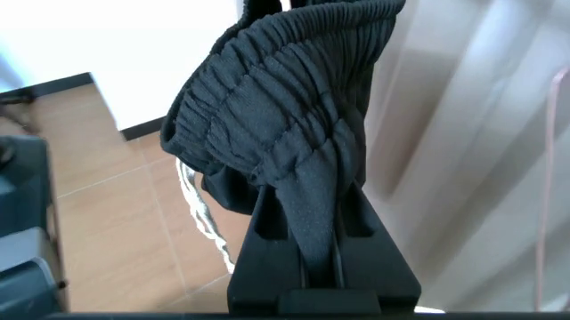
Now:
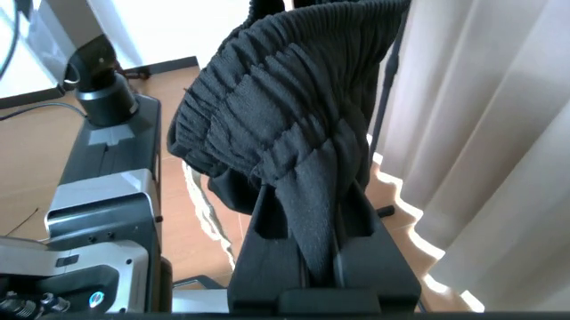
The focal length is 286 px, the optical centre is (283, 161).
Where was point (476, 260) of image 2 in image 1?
[396, 237]
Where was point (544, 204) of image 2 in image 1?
[439, 181]
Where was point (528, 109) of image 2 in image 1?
[416, 103]
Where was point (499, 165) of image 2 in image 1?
[401, 153]
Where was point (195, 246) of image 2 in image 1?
[122, 286]
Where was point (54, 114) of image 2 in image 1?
out of view
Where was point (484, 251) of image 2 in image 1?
[401, 229]
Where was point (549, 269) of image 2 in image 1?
[450, 235]
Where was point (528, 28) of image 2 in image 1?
[405, 34]
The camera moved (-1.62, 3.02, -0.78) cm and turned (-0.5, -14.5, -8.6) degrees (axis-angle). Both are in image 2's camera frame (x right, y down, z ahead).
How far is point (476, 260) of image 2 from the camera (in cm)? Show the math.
Same point in image 1: (396, 237)
Lens distortion: small
Without the rotation = (396, 237) rotated by (0.5, 14.5, 8.6) degrees = (475, 269)
Shift in y = 269 - 260 = 9 px, too small to triangulate
Estimated depth ≈ 101.9 cm
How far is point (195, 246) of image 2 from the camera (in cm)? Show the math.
Same point in image 1: (122, 286)
Lens distortion: small
Without the rotation = (122, 286) rotated by (0.5, 14.5, 8.6) degrees = (193, 253)
Shift in y = 253 - 246 = 7 px, too small to triangulate
Estimated depth ≈ 134.4 cm
